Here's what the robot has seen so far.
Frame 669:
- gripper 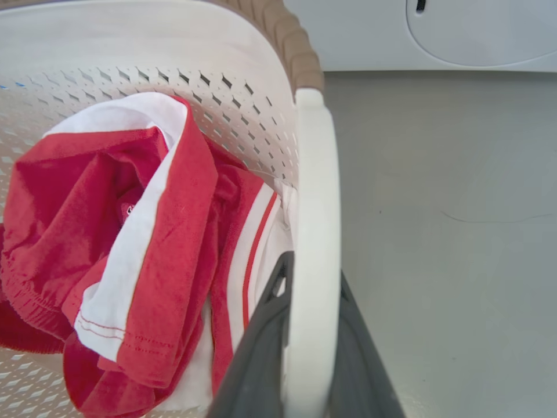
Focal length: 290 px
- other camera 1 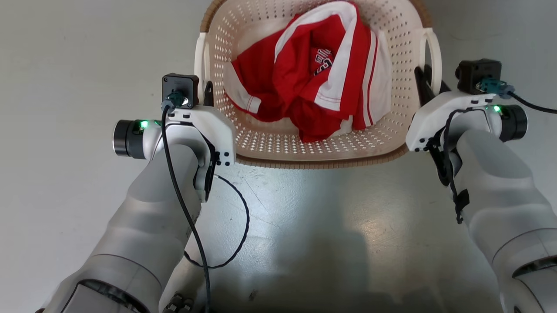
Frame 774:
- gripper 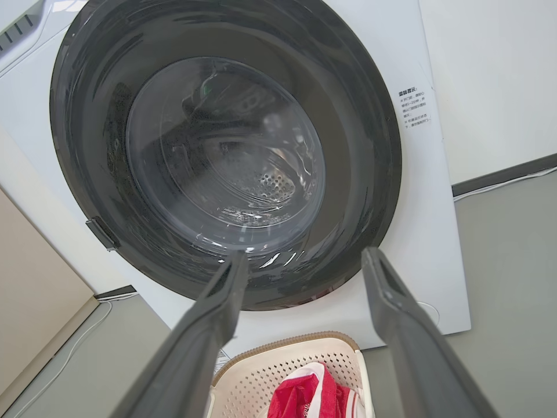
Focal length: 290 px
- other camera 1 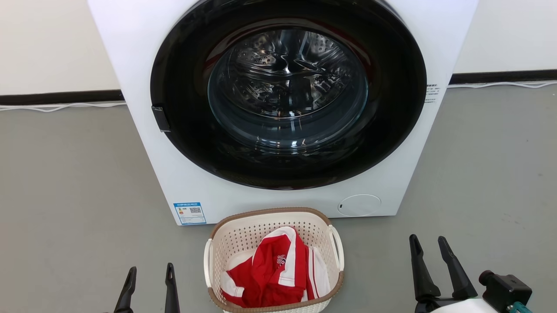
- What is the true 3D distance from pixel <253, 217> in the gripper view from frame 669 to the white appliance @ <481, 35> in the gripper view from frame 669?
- 217 mm.
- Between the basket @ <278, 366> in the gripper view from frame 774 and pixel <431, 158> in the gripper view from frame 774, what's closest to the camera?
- Pixel <431, 158> in the gripper view from frame 774.
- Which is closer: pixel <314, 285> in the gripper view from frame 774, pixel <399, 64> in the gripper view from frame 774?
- Pixel <399, 64> in the gripper view from frame 774.
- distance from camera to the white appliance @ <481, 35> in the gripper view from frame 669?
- 208 mm.
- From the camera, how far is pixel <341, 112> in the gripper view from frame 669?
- 244 mm.
